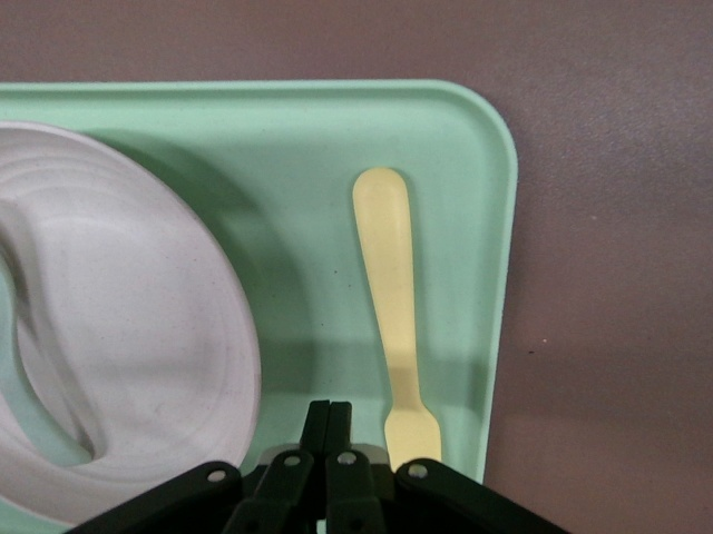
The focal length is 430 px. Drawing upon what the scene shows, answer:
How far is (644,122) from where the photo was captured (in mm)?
156

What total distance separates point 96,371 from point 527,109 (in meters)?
0.237

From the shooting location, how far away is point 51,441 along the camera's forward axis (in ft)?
0.746

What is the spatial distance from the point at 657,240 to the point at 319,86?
0.472 ft

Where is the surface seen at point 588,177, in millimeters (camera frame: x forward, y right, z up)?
(164, 88, 35)

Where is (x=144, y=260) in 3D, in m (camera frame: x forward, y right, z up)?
(0.200, -0.100, 0.004)

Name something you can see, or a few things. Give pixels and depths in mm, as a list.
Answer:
- fork (392, 278): 182 mm
- plate (145, 324): 209 mm

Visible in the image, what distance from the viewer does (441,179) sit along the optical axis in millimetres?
170

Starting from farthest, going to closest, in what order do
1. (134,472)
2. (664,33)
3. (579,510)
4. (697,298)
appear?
(134,472) > (579,510) > (697,298) > (664,33)

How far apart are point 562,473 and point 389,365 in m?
0.096

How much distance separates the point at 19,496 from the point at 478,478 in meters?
0.242

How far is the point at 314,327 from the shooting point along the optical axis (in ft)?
0.644

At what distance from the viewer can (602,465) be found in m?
0.193

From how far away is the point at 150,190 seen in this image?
18.9 centimetres

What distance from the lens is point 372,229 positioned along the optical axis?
0.177m

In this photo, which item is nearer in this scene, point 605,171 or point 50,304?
point 605,171

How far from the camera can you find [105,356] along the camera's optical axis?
0.715 feet

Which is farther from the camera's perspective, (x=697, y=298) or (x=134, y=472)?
(x=134, y=472)
